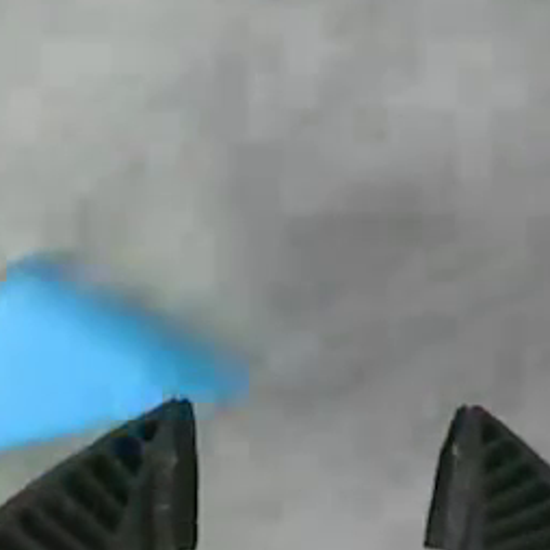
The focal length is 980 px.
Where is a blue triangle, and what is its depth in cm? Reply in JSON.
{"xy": [55, 369], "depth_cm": 13.8}
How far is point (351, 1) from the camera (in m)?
0.135
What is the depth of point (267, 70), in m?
0.137
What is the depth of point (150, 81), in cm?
13.7
